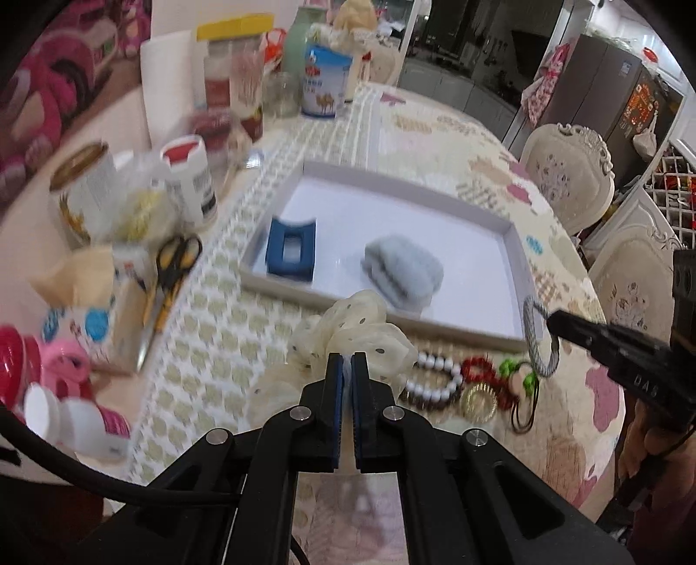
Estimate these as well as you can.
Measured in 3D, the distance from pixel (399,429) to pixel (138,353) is 0.253 m.
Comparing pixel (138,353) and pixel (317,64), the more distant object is pixel (317,64).
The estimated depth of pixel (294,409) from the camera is 0.079 m.
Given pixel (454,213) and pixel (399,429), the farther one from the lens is pixel (454,213).
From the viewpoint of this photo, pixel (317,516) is 0.156 m away.
